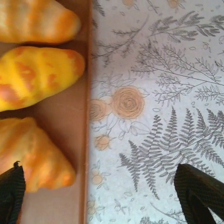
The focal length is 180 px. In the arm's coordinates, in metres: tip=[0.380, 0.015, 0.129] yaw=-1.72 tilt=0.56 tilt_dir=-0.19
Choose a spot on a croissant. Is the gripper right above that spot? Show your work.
Croissant: pixel (7, 149)
Where the gripper would land: (97, 149)
Offset right in the picture ≈ -0.082 m
Offset up in the picture ≈ 0.007 m
Picture right, in the arm's axes = (cos(yaw), sin(yaw)) = (cos(-1.72), sin(-1.72)) = (-0.149, -0.989)
Picture up, in the arm's axes = (-sin(yaw), cos(yaw)) = (0.989, -0.149)
Move = offset right · picture right + offset up · picture up = -0.082 · (-0.149, -0.989) + 0.007 · (0.989, -0.149) = (0.019, 0.080) m
Target = tip + move = (0.380, 0.015) + (0.019, 0.080) = (0.399, 0.095) m
Distance to move = √(0.019² + 0.080²) = 0.082 m
Lined up (within 0.02 m)? 0.082 ≥ 0.02, so no
